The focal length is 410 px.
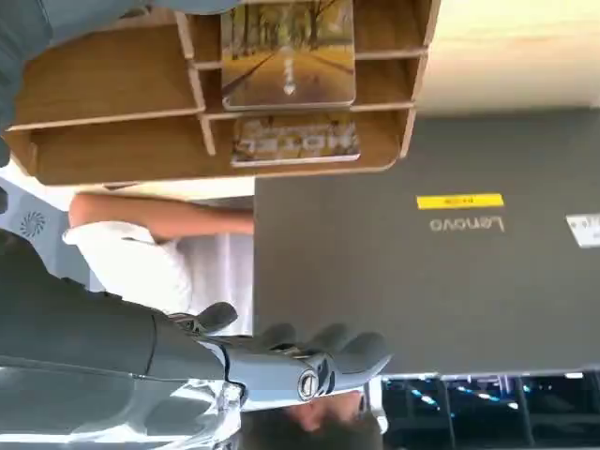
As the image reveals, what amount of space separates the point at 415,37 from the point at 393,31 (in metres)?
0.011

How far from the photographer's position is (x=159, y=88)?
0.653ft

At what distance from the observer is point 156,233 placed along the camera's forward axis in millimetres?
571

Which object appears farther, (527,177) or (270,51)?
(527,177)

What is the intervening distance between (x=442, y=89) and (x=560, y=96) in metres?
0.113

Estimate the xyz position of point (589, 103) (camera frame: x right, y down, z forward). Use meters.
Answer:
(0.270, -0.114, 0.389)

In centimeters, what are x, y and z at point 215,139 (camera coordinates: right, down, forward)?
(-4.5, -4.5, 21.1)

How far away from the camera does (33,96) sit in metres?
0.192

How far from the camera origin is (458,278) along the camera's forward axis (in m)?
0.312

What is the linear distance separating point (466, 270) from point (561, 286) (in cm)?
6.6

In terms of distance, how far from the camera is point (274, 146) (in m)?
0.198

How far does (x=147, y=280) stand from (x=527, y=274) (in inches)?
18.16

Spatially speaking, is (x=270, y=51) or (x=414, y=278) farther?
(x=414, y=278)

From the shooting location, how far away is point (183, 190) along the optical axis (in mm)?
567

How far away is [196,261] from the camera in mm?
632

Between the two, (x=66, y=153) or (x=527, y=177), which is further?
(x=527, y=177)

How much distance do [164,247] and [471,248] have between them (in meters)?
0.417

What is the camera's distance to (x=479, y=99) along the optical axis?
371 mm

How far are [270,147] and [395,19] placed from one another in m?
0.089

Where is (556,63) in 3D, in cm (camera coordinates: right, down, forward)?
(20.4, -12.9, 33.0)

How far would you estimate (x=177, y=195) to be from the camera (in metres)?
0.582
